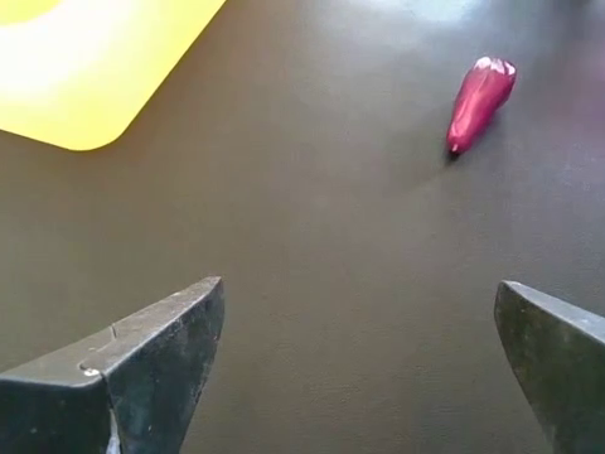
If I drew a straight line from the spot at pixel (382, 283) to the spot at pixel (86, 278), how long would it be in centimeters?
11.7 cm
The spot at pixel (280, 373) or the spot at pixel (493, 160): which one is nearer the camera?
the spot at pixel (280, 373)
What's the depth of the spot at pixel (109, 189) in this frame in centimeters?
18.3 cm
